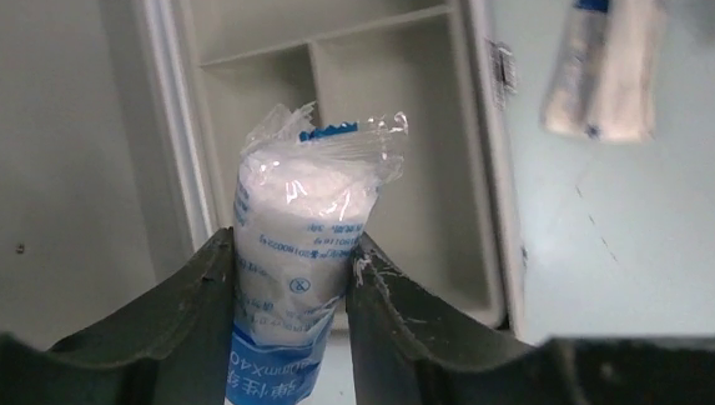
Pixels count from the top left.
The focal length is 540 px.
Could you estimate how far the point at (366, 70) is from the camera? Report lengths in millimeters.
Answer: Approx. 295 millimeters.
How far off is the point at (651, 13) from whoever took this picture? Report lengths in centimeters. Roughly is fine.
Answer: Approx. 31 centimeters.
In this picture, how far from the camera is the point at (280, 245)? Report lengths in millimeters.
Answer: Approx. 120 millimeters.
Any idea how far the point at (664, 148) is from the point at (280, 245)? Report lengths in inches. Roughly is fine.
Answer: Approx. 11 inches.
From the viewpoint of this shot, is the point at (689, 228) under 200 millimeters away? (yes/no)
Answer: No.
